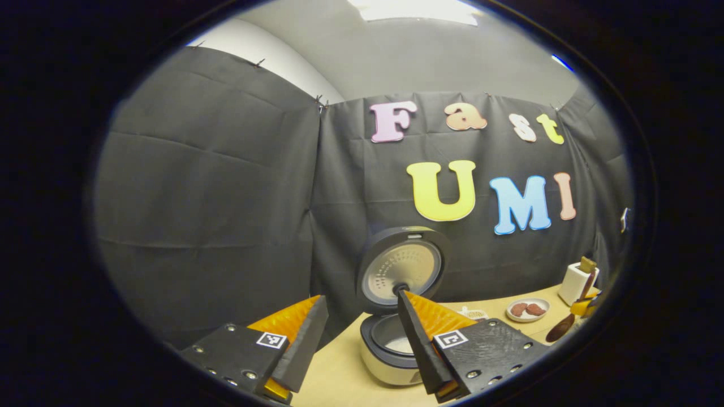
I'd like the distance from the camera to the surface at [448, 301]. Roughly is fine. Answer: From the lens, the surface at [448, 301] is about 79 cm away.
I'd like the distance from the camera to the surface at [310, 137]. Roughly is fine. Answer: From the lens, the surface at [310, 137] is about 114 cm away.
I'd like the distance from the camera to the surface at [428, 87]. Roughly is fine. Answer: From the lens, the surface at [428, 87] is about 252 cm away.
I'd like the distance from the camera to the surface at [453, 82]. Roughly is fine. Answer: From the lens, the surface at [453, 82] is about 216 cm away.
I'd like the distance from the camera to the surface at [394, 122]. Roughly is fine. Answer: From the lens, the surface at [394, 122] is about 108 cm away.
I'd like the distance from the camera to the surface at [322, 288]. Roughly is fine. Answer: From the lens, the surface at [322, 288] is about 100 cm away.
